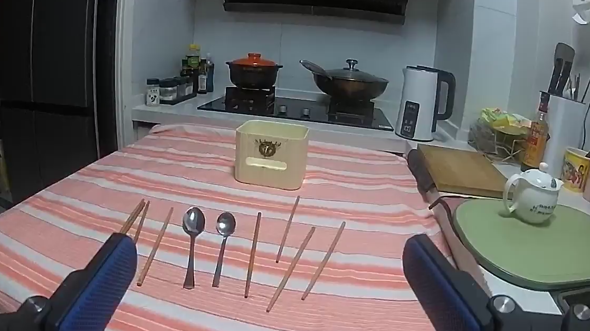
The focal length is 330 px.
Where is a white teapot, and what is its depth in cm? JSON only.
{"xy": [533, 203], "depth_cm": 42.9}
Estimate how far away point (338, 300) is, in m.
0.40
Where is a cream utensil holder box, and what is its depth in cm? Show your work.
Position in the image: (269, 148)
Edge pixels: (235, 150), (306, 158)
Apparent size = √((306 - 235)² + (158 - 150)²) = 71 px
Actual size ≈ 16.5 cm
Depth = focal length · actual size / apparent size = 330 · 16.5 / 71 = 76.7 cm
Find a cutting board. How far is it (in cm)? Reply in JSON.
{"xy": [468, 173], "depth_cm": 68.4}
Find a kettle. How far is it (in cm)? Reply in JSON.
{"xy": [419, 115], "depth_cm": 98.8}
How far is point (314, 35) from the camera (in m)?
1.56
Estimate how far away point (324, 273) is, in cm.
46.5
